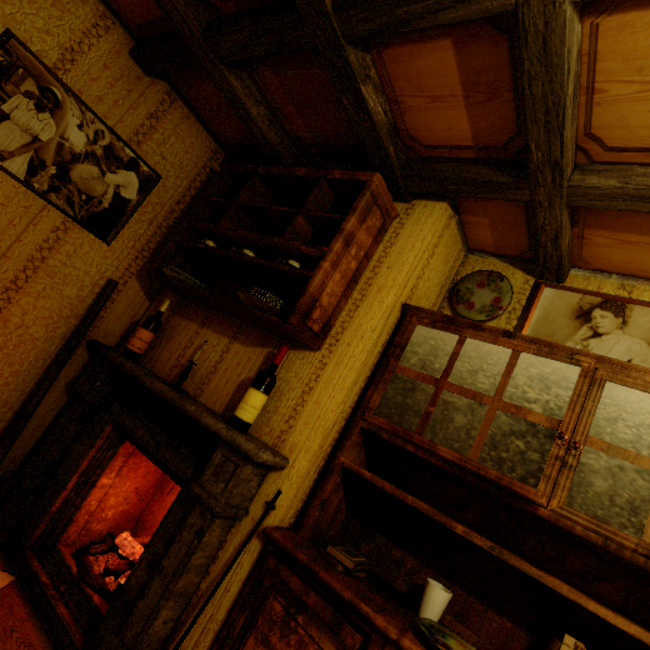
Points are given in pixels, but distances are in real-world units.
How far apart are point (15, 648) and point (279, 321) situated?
1.81 metres

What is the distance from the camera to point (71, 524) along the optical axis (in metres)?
2.46

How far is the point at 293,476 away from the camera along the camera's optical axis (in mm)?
1852

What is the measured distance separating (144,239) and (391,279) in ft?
5.98

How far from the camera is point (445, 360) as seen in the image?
6.11 feet

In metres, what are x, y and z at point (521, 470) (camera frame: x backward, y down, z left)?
(-1.47, 0.55, -0.75)

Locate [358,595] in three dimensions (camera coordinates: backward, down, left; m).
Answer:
(-1.48, 1.01, -0.13)

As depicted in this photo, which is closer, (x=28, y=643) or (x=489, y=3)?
(x=489, y=3)

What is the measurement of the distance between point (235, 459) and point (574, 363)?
1506 mm

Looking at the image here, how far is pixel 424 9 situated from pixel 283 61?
938 mm

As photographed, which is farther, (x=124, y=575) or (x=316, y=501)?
(x=124, y=575)

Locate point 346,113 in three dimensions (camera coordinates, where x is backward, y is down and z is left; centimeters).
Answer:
(-215, -114, -12)

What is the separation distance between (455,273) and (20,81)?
2657mm

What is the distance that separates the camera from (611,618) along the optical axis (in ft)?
3.96

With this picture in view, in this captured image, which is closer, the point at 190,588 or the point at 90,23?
the point at 190,588

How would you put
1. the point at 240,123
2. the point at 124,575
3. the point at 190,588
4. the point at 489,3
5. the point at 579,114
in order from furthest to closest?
the point at 240,123 > the point at 124,575 > the point at 190,588 > the point at 579,114 > the point at 489,3

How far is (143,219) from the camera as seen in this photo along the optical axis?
2855mm

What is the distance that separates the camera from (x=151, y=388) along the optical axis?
226 cm

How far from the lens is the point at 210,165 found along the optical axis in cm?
312

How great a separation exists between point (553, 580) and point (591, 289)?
5.07ft

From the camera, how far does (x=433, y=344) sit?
1941 millimetres

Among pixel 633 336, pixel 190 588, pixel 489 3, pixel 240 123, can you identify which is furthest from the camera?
pixel 240 123

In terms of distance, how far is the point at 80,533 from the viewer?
8.28ft
